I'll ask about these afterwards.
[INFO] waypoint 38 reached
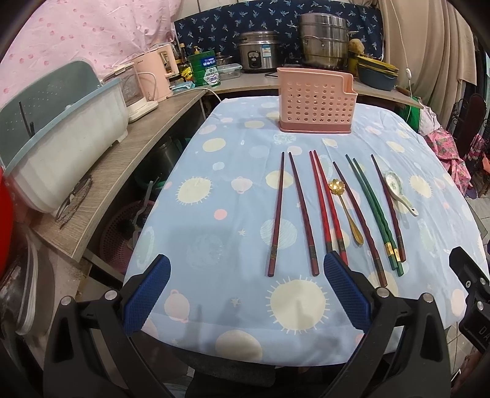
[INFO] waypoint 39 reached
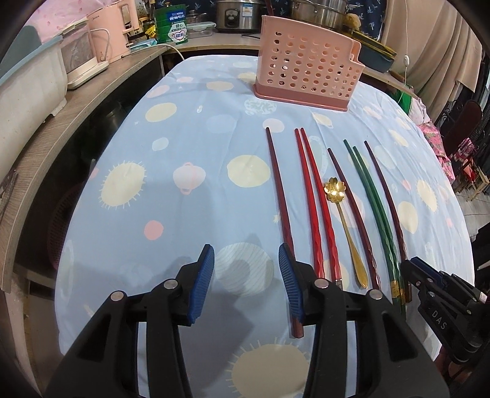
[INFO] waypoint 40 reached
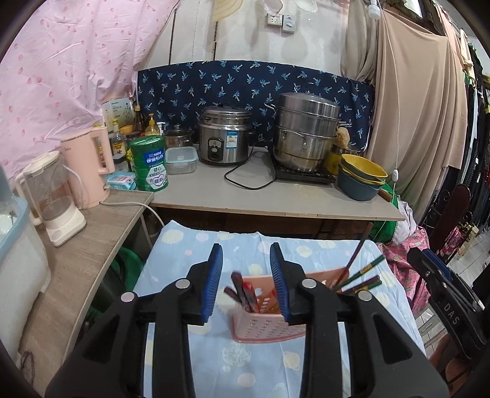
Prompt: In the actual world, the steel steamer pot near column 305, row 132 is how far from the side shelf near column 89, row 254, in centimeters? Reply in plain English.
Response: Going straight from the steel steamer pot near column 305, row 132 to the side shelf near column 89, row 254 covers 80.6 cm.

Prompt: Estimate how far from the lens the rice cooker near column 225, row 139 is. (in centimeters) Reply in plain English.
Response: Judging by eye, the rice cooker near column 225, row 139 is 77.0 cm from the camera.

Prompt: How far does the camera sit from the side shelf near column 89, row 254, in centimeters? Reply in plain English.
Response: From the lens, the side shelf near column 89, row 254 is about 32.3 cm away.

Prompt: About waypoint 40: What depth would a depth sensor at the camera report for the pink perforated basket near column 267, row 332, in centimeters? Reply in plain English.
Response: The pink perforated basket near column 267, row 332 has a depth from the camera of 24.3 cm.

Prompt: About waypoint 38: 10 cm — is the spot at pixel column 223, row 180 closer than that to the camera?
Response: no

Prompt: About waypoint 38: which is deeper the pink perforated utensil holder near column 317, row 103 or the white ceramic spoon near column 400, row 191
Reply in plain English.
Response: Comparing how far the pink perforated utensil holder near column 317, row 103 and the white ceramic spoon near column 400, row 191 are from the camera, the farther is the pink perforated utensil holder.

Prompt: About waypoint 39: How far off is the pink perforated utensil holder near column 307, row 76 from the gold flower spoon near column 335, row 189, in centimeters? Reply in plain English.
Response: As the crow flies, the gold flower spoon near column 335, row 189 to the pink perforated utensil holder near column 307, row 76 is 19.5 cm.

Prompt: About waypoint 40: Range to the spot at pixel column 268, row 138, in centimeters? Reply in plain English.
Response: In camera coordinates, the spot at pixel column 268, row 138 has a depth of 108.4 cm.

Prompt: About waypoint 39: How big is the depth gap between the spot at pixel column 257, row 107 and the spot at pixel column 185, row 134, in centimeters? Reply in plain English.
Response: The depth gap between the spot at pixel column 185, row 134 and the farther spot at pixel column 257, row 107 is 3.8 cm.

